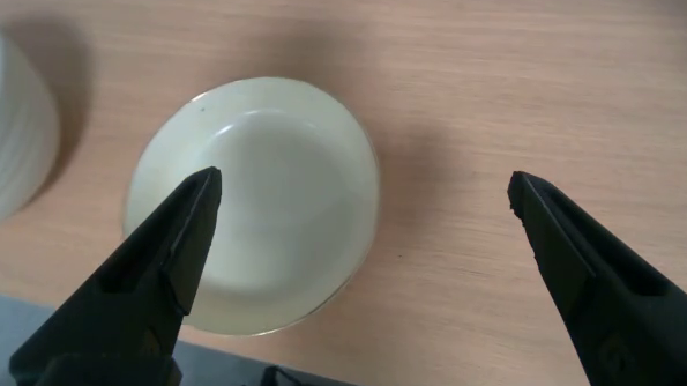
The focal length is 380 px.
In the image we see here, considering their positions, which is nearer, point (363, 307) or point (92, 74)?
point (363, 307)

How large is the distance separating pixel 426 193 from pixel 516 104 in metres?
0.078

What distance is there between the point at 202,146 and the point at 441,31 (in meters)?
0.172

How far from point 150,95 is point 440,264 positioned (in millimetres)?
225

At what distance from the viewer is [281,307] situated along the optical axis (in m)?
0.189

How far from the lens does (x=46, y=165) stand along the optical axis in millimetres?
222

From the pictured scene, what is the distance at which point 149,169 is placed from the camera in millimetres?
212

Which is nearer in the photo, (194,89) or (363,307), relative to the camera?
(363,307)

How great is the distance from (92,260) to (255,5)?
0.211 metres

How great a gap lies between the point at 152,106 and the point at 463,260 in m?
0.225

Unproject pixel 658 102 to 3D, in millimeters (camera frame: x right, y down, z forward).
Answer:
(177, -51, 211)

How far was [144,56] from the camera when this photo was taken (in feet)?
0.920

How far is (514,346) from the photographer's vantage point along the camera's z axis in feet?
0.573

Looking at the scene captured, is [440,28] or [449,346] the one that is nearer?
[449,346]

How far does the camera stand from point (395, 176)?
214 mm

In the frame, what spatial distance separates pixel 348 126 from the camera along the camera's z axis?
0.222 meters

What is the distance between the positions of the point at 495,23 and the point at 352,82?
0.103 m

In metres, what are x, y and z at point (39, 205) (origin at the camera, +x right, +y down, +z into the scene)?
(-0.196, 0.008, 0.241)

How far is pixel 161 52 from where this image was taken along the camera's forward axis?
27.9 centimetres

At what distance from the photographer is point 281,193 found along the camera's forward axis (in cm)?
21.9

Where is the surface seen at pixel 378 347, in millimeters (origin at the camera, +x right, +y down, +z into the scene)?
(17, 75, 183)
